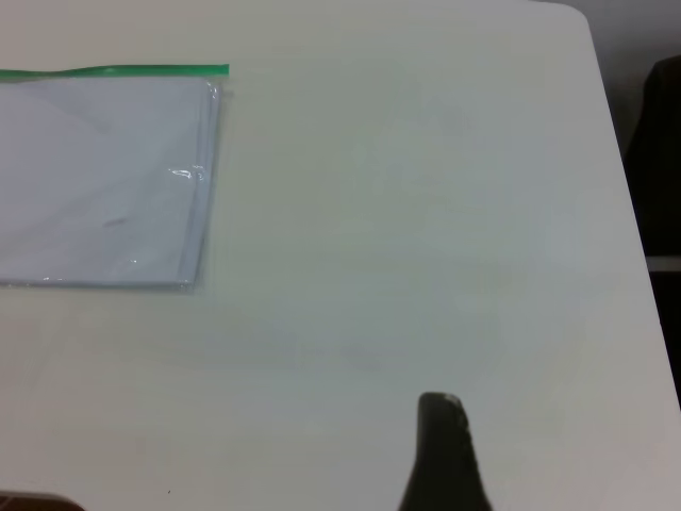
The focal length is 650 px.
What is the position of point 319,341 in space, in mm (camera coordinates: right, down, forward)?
(-12, 62, 497)

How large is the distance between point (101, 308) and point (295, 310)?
5.84 inches

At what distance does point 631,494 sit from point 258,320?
29.2 cm

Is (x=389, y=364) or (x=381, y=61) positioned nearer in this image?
(x=389, y=364)

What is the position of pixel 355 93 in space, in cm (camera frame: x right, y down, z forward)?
(2.1, -16.4, 63.2)

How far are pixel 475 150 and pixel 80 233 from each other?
1.164 feet

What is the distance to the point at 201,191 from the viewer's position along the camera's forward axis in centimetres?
56.2

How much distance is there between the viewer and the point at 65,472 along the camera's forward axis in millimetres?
438

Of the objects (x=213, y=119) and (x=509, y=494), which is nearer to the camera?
(x=509, y=494)

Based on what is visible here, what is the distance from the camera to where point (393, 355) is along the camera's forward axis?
0.494m

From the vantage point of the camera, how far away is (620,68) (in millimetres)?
856

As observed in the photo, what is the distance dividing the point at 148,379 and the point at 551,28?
21.52 inches

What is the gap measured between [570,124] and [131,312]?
1.443ft

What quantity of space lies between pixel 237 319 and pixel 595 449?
0.911 feet

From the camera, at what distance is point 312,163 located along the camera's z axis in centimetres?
58.5

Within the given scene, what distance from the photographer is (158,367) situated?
47.9cm

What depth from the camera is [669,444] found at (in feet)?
1.547

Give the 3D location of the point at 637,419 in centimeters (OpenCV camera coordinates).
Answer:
(22.2, 11.7, 47.9)

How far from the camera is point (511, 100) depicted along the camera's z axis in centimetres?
63.9

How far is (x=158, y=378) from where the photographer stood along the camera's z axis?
47.5cm

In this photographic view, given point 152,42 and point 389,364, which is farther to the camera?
point 152,42
